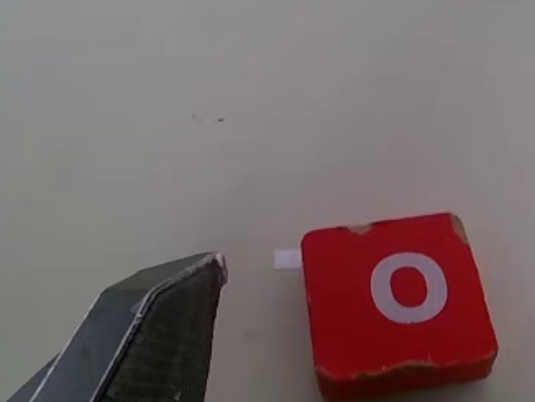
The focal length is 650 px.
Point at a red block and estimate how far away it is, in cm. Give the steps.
Location: (394, 294)
Opposite edges: (311, 318), (484, 294)
Size in the image = sqrt((484 - 311)^2 + (318 - 294)^2) = 175 px
Real size ≈ 3.0 cm
Distance = focal length * real size / size in the image = 650 * 3.0 / 175 = 11.1 cm
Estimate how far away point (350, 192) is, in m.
0.14
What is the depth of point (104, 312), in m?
0.07
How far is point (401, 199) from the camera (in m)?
0.14
